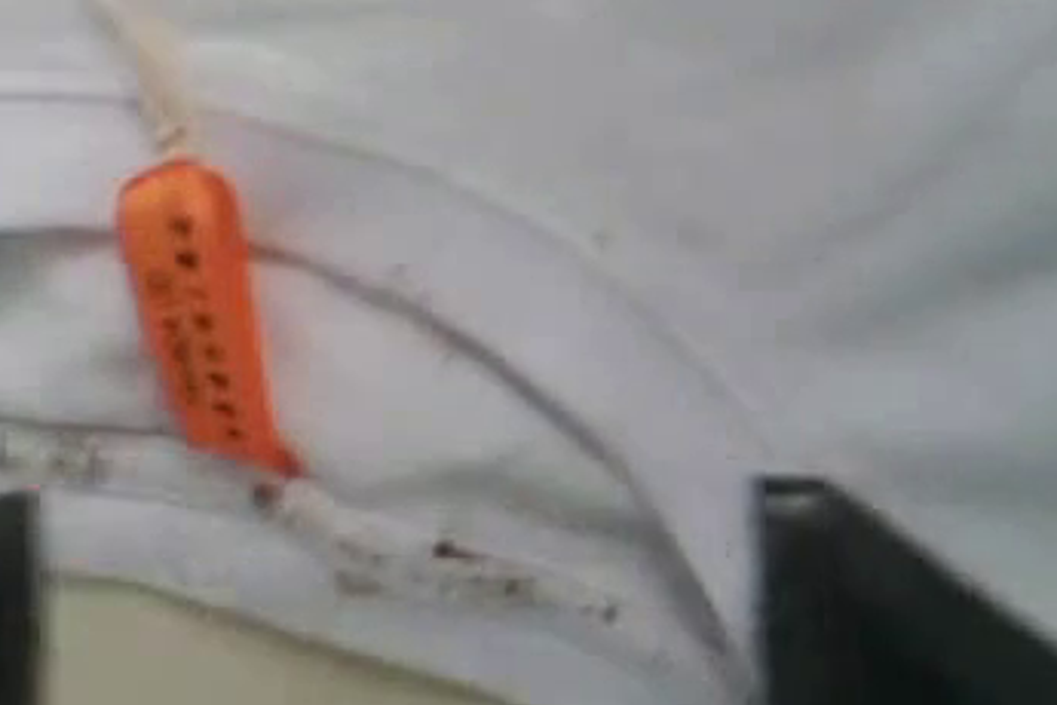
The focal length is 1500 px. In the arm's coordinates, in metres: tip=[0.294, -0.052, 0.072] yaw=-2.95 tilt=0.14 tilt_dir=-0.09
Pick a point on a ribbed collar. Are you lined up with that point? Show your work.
Ribbed collar: pixel (445, 219)
Where the gripper would land: (476, 225)
Gap right in the image ~ -0.005 m
Gap up in the image ~ 0.001 m
Image right, in the arm's axes = (cos(yaw), sin(yaw)) = (cos(-2.95), sin(-2.95)) = (-0.982, -0.190)
Image up, in the arm's axes = (-sin(yaw), cos(yaw)) = (0.190, -0.982)
Move = gap right * image right + gap up * image up = -0.005 * (-0.982, -0.190) + 0.001 * (0.190, -0.982) = (0.005, 0.000) m
Goal = tip + move = (0.294, -0.052) + (0.005, 0.000) = (0.299, -0.052) m
Length of the move = sqrt(0.005**2 + 0.000**2) = 0.005 m
Lined up (within 0.02 m)? 0.005 < 0.02, so yes
